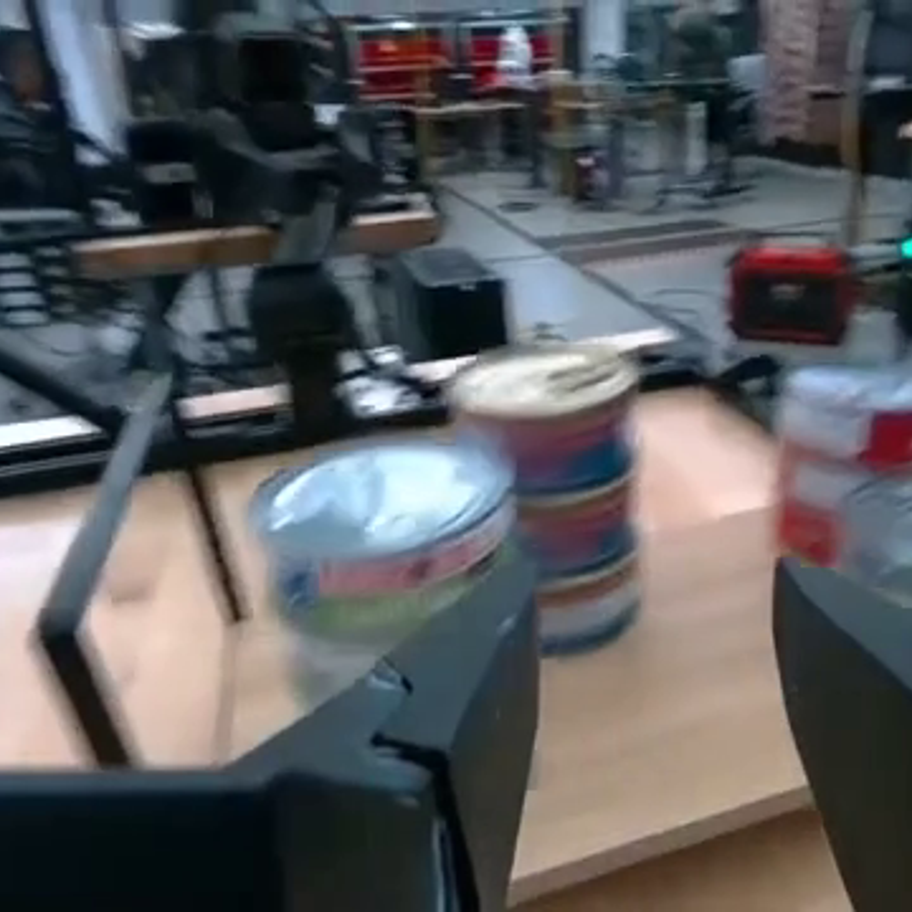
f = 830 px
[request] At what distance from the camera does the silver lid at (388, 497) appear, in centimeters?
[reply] 28.3 cm
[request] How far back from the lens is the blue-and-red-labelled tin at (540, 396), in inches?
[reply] 14.1 in
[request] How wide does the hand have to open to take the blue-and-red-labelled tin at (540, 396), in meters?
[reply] 0.077 m
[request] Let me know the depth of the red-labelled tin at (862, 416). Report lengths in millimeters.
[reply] 421 mm
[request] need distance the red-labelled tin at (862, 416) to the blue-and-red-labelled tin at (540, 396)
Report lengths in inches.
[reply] 6.9 in
